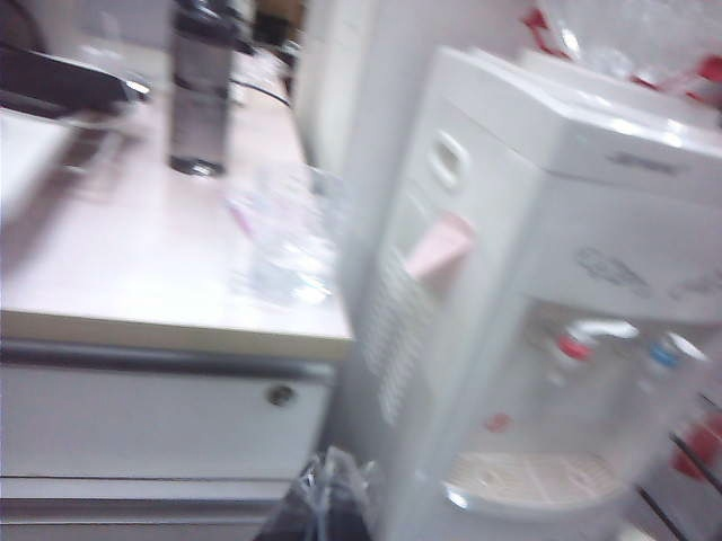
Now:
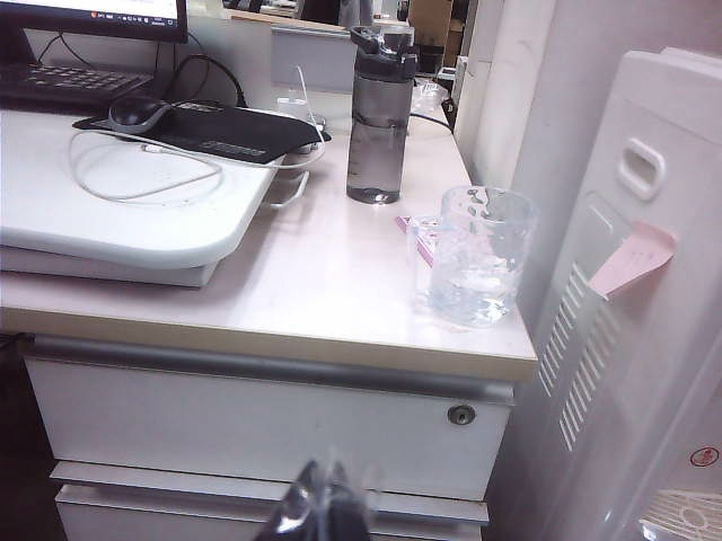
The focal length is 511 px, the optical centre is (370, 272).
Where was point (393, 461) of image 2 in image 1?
[207, 448]
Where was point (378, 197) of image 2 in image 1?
[198, 168]
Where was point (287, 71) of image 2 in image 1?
[96, 18]
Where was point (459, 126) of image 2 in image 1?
[299, 104]
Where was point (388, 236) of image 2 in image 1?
[210, 210]
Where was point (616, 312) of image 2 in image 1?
[427, 295]
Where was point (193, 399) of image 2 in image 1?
out of view
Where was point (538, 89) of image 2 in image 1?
[366, 75]
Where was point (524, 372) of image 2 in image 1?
[342, 351]
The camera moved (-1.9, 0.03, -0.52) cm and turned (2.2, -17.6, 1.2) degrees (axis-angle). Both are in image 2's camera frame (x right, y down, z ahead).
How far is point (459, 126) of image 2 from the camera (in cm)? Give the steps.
Same point in image 1: (299, 104)
Lens distortion: small
Corrected for the turn = (299, 104) rotated by (-2.2, 17.6, -1.2) degrees = (454, 125)
Parallax in x = 454 − 459 = -5 px, too small to triangulate
Depth by eye ≈ 95.2 cm
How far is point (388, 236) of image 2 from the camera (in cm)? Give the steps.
Same point in image 1: (210, 210)
Lens distortion: small
Corrected for the turn = (210, 210) rotated by (-2.2, 17.6, -1.2) degrees = (371, 234)
Parallax in x = 371 − 388 = -17 px
Pixels from centre = 371 − 370 = 1 px
Depth = (focal length × move right − pixels from centre × move ahead) ÷ parallax = (511 × (-1.9) − 1 × (-0.52)) ÷ (-17) = (-970.9 − (-0.52)) ÷ (-17) = -970.38 ÷ (-17) = 57.1 cm
